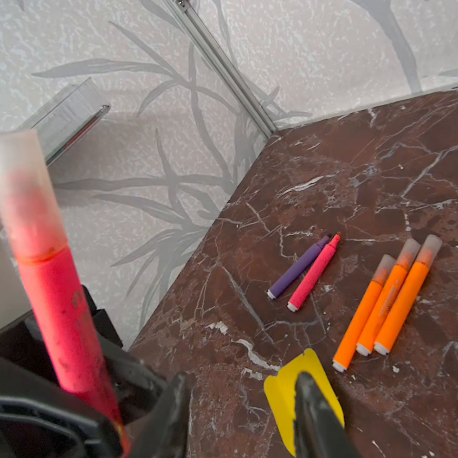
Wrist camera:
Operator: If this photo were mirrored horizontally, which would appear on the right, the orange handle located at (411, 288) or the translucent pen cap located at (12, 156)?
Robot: the translucent pen cap
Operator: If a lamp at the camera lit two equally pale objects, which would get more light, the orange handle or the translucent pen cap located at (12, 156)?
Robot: the translucent pen cap
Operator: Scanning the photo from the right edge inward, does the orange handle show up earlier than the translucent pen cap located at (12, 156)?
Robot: yes
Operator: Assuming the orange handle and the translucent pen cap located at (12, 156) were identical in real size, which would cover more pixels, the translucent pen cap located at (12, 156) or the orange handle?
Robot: the translucent pen cap
